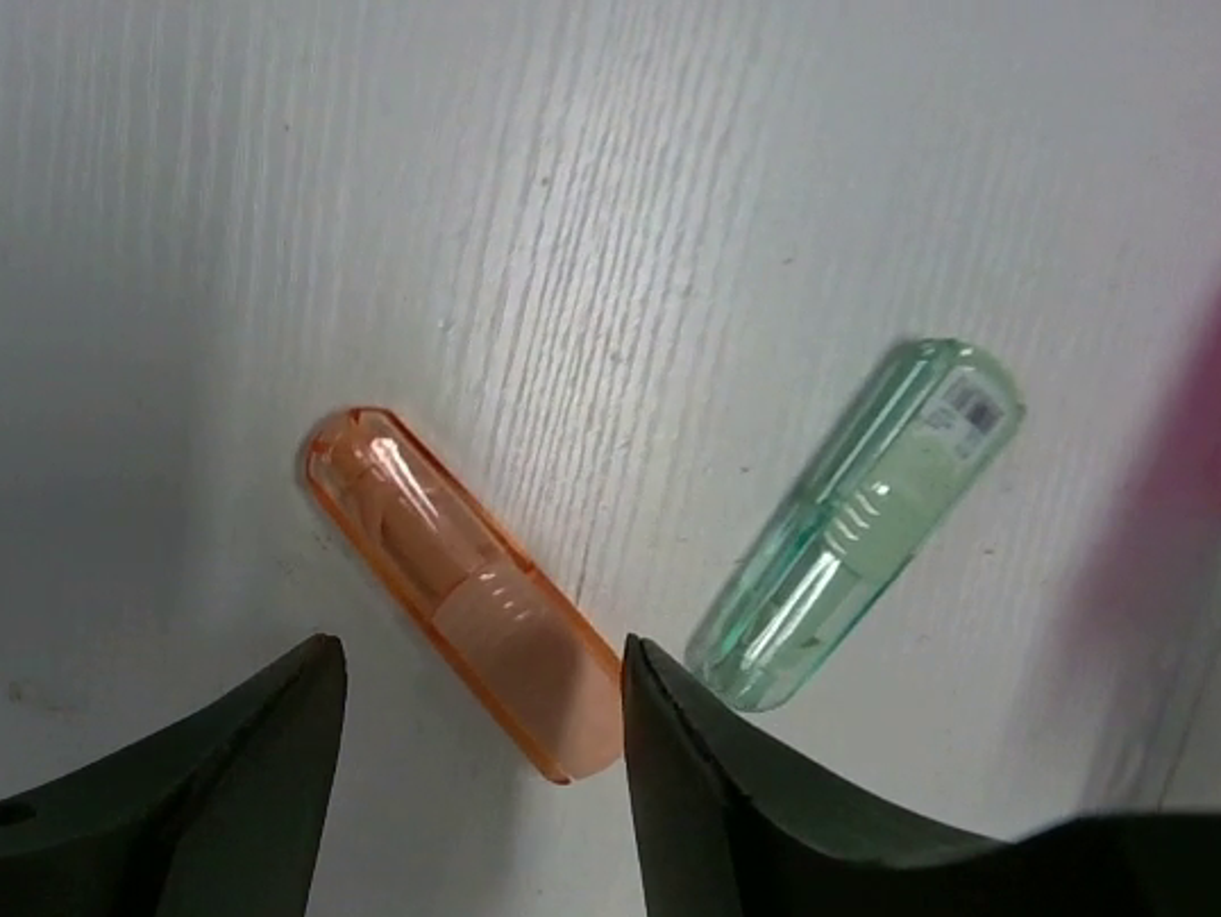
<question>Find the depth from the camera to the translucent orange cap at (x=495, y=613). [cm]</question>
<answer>16.6 centimeters.</answer>
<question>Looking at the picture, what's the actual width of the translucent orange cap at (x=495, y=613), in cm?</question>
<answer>2.3 centimeters.</answer>
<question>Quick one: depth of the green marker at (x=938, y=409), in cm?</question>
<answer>17.1 centimeters.</answer>
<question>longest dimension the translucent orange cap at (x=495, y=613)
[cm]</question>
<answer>8.5 centimeters.</answer>
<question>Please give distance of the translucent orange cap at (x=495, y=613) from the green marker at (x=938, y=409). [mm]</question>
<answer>94 millimeters.</answer>
